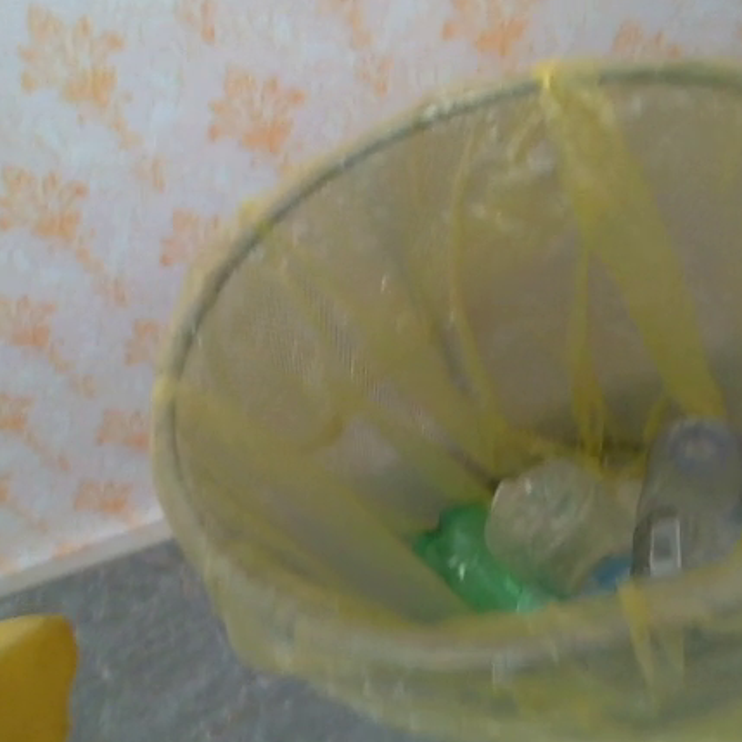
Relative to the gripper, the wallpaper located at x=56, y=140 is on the left.
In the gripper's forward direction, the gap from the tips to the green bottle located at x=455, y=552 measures 25.9 cm.
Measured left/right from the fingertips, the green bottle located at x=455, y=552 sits 2.4 cm right.
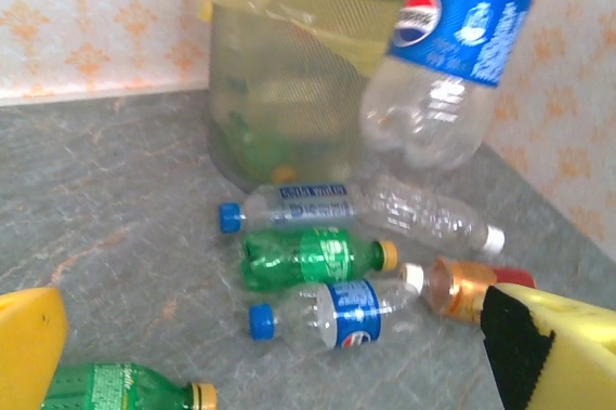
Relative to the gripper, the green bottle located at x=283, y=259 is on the right.
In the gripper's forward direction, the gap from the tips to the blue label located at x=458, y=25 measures 12.3 cm.
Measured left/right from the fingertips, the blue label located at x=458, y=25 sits 8.2 cm right.
